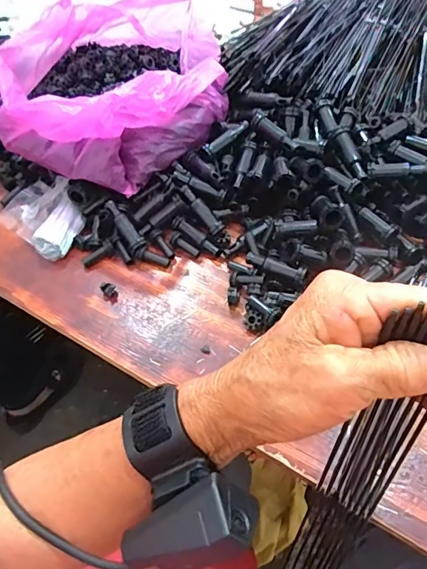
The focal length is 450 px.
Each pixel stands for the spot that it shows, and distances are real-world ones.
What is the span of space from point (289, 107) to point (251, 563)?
55.4 centimetres

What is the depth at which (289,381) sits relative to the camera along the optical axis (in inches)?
7.86

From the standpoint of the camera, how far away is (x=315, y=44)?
0.614m

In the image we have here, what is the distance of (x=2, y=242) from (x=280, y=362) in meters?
0.461

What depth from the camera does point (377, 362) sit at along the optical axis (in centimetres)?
19.3

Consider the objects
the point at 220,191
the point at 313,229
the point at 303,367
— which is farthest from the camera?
the point at 220,191

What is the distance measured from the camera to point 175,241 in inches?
20.18

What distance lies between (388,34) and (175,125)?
39.3cm

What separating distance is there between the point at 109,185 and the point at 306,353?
38.6 centimetres

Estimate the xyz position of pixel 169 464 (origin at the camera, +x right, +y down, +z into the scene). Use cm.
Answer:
(-2.3, 9.5, 23.7)

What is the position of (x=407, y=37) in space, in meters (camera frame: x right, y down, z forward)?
(0.298, -0.378, 0.689)

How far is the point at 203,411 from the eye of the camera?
22.8 centimetres

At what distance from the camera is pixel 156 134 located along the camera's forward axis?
0.514 metres

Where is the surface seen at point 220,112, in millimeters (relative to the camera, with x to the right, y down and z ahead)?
(9, -210, 556)

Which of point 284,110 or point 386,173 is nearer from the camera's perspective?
point 386,173

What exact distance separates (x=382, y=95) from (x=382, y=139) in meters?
0.127

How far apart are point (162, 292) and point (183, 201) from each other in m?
0.105

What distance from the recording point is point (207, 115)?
0.539 m

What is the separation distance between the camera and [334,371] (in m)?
0.189

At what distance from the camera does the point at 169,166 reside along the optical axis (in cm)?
53.8

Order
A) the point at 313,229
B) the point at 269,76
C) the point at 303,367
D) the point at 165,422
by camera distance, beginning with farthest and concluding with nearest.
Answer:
1. the point at 269,76
2. the point at 313,229
3. the point at 165,422
4. the point at 303,367

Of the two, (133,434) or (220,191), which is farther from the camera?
(220,191)

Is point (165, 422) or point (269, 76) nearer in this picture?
point (165, 422)
